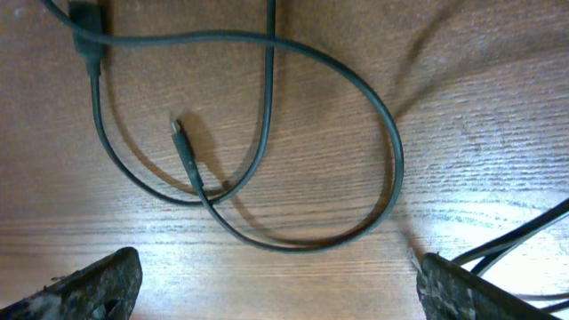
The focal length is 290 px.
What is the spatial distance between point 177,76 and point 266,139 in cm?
6.0

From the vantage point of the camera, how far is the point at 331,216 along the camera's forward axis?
0.556ft

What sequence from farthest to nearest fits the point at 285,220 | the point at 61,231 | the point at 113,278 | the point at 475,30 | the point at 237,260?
1. the point at 61,231
2. the point at 237,260
3. the point at 285,220
4. the point at 475,30
5. the point at 113,278

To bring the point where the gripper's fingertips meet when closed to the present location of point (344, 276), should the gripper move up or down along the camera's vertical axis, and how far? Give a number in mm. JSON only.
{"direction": "down", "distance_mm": 40}

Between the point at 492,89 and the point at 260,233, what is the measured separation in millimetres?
146

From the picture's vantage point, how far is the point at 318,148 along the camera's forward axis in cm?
15.6

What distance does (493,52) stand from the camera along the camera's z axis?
121 mm

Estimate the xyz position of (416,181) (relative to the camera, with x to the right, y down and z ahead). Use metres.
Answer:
(0.070, 0.012, 0.150)

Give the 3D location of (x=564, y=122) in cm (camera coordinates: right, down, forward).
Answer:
(12.3, -1.6, 12.4)

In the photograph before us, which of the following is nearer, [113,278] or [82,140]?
[113,278]

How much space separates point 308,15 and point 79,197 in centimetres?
20.6

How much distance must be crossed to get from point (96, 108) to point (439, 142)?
19.5 cm

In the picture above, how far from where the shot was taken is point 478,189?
0.144 meters

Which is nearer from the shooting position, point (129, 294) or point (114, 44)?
point (129, 294)

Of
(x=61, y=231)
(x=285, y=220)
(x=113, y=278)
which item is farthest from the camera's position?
(x=61, y=231)

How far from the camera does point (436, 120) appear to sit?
0.136m

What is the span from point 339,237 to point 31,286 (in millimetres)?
306

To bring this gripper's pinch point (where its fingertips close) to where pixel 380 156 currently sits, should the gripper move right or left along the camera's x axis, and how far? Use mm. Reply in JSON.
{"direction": "right", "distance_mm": 51}

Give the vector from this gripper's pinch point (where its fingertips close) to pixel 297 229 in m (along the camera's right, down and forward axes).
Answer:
(0.010, 0.009, 0.084)

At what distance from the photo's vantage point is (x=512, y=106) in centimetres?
12.7

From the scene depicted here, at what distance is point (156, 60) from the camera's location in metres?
0.159

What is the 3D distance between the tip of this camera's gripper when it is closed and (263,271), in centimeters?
11.3

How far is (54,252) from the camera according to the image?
0.815ft

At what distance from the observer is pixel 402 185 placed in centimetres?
15.2

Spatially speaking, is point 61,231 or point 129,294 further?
point 61,231

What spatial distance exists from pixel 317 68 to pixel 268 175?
2.58 inches

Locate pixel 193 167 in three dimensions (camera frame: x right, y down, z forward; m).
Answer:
(-0.053, 0.005, 0.174)
